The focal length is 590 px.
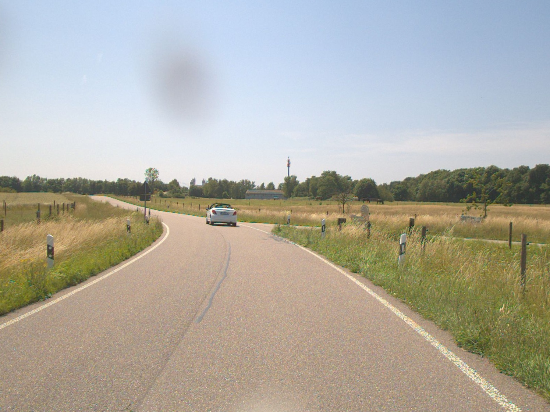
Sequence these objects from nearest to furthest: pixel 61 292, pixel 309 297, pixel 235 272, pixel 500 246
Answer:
1. pixel 309 297
2. pixel 61 292
3. pixel 235 272
4. pixel 500 246

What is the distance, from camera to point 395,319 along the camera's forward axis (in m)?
8.40

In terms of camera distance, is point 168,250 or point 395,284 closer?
point 395,284

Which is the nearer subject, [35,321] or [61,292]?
[35,321]

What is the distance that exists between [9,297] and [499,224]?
3205cm

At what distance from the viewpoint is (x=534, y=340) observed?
5724 millimetres

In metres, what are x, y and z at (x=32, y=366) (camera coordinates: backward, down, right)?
(-6.24, 1.59, -2.51)

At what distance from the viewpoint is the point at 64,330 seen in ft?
26.3

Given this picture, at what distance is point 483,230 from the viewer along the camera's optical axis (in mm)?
36240

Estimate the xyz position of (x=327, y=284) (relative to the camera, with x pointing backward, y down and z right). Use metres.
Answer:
(-12.43, 1.57, 1.09)

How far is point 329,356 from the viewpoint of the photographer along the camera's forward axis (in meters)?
6.36

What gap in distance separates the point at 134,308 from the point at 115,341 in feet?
8.15

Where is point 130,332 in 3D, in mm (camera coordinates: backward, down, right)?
(-7818, 1570, -1893)

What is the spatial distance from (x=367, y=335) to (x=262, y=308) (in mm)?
2434

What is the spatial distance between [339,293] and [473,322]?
4296 millimetres

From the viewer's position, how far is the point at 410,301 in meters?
9.50

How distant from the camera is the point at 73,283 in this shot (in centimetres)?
1206

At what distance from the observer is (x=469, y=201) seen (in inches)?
1516

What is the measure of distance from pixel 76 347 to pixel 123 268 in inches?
369

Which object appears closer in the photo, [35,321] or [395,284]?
[35,321]

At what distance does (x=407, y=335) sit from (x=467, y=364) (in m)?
1.40

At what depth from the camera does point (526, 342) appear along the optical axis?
5897 mm

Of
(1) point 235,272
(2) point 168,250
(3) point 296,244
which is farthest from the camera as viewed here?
(3) point 296,244
